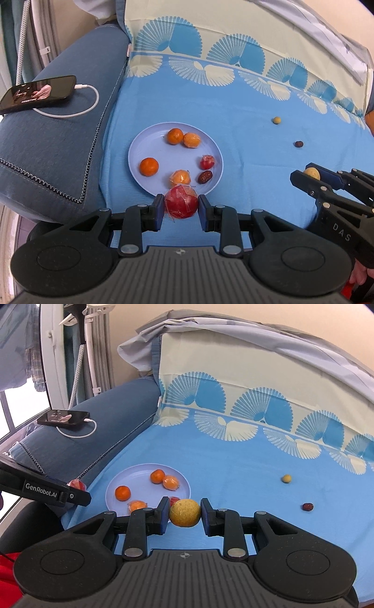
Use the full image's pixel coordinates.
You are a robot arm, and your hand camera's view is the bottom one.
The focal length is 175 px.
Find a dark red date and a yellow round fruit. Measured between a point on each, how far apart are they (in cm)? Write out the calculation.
Dark red date: at (306, 506), depth ≈ 35.9 cm
Yellow round fruit: at (185, 512), depth ≈ 12.4 cm
Difference in the image plane ≈ 32.1 cm
Depth difference = 35.9 - 12.4 = 23.5 cm
Distance = sqrt(difference in the image plane^2 + depth difference^2) = sqrt(32.1^2 + 23.5^2) = 39.8 cm
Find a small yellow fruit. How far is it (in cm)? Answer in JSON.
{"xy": [286, 477], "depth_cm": 44.0}
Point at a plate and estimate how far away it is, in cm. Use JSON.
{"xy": [137, 473], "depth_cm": 45.4}
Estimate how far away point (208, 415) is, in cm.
72.7
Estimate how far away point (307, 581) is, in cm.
3.5
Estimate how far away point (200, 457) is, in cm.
53.8
